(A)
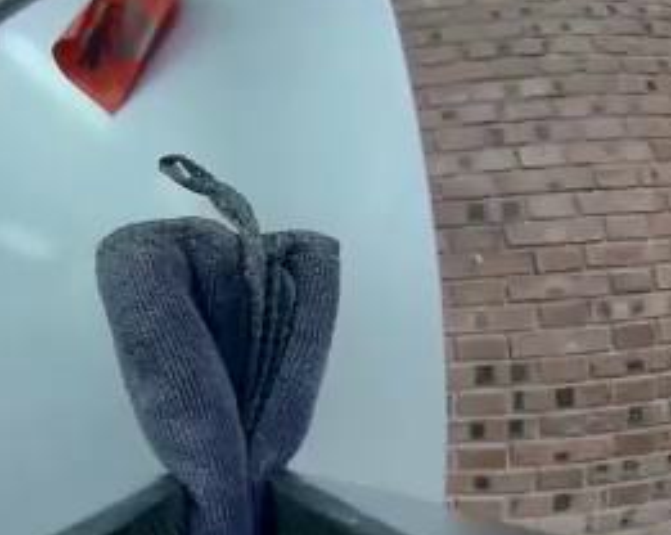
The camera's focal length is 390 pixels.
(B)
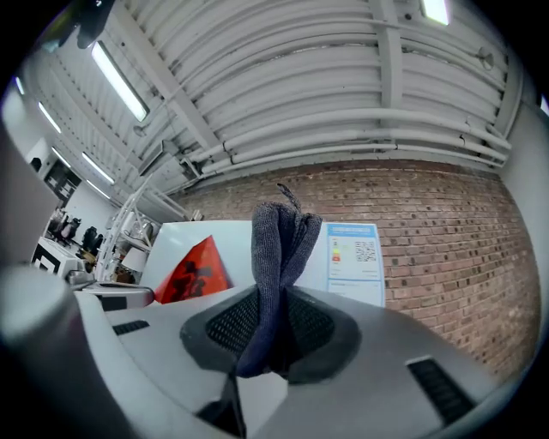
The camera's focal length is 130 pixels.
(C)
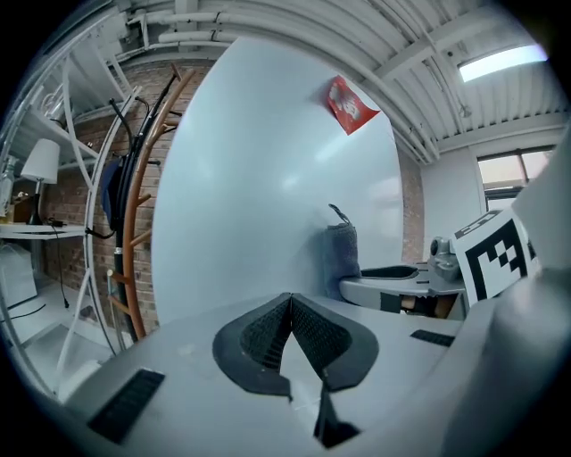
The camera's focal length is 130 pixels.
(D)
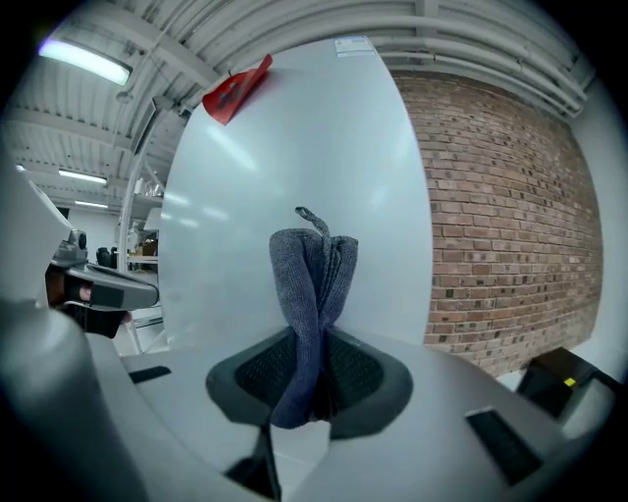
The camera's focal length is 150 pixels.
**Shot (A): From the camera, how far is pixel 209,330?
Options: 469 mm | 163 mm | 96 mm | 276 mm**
96 mm

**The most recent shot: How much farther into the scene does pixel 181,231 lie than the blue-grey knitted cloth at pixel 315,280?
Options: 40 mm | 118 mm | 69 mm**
118 mm

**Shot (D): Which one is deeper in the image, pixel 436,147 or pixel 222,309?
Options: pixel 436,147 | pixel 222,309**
pixel 436,147

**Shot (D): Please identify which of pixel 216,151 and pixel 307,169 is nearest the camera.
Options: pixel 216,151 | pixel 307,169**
pixel 307,169

